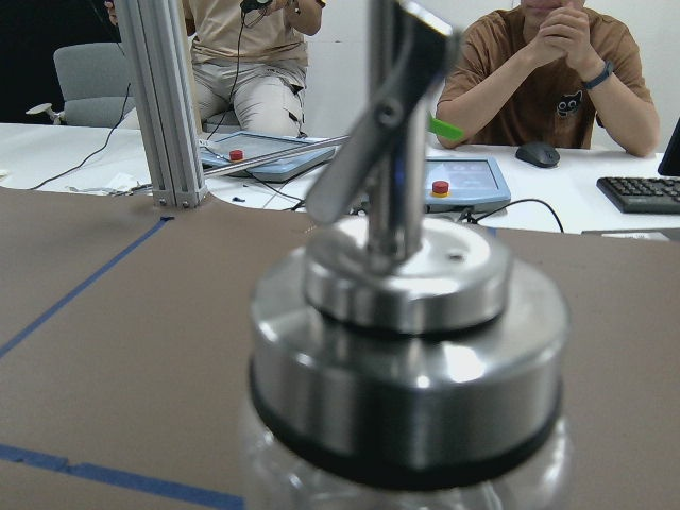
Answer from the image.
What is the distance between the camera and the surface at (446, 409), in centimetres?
roughly 14.3 cm
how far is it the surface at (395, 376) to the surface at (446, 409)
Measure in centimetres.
roughly 1.8 cm
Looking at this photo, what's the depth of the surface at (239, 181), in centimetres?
roughly 102.3 cm
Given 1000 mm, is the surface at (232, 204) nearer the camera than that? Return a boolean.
true
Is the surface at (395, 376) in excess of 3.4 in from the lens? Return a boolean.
true
